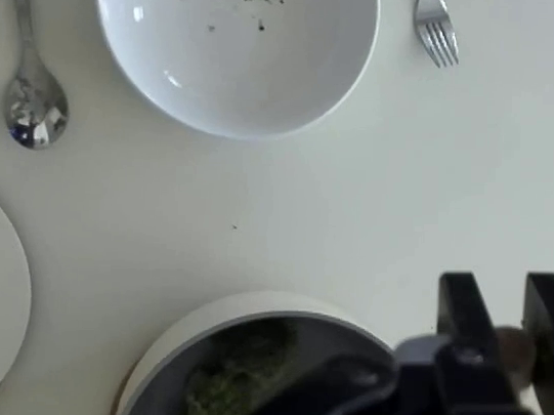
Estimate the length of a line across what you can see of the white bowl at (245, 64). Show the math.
Real size ≈ 17.8 cm
Edges: (98, 5), (378, 5)
Size in the image = 378 − 98 = 280 px
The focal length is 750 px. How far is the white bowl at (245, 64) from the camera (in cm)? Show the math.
Depth = focal length × real size ÷ size in the image = 750 × 17.8 ÷ 280 = 47.7 cm
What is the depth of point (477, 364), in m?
0.125
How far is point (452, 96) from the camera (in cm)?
57.7
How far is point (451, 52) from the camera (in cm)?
56.8
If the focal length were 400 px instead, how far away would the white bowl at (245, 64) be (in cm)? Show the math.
Depth = focal length × real size ÷ size in the image = 400 × 17.8 ÷ 280 = 25.4 cm
